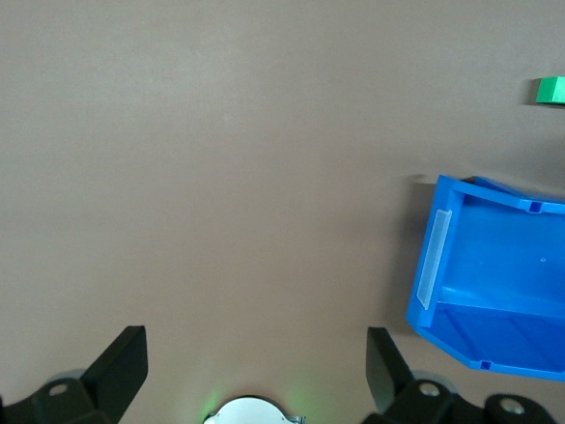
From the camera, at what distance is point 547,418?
9.4 centimetres

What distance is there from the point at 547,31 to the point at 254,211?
496mm

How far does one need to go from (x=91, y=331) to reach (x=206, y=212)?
1.107ft

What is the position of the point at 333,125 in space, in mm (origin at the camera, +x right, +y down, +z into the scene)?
(79, -133, 574)

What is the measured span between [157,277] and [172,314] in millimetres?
76

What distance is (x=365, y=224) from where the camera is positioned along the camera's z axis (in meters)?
0.614

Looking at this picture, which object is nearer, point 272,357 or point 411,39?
point 411,39

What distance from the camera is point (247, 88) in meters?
0.568

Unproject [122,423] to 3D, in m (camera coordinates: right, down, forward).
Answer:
(-0.330, 0.435, 0.764)

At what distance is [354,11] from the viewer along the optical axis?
528mm

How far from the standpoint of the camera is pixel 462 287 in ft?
2.077

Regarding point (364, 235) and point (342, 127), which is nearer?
point (342, 127)

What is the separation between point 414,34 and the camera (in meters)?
0.531

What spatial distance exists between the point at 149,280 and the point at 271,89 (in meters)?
0.395

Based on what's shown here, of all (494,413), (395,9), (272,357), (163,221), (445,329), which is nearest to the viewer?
(494,413)

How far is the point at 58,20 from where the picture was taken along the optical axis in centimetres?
56.0

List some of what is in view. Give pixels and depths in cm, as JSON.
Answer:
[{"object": "green cube", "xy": [560, 91], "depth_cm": 50.6}]

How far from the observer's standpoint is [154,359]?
715 millimetres
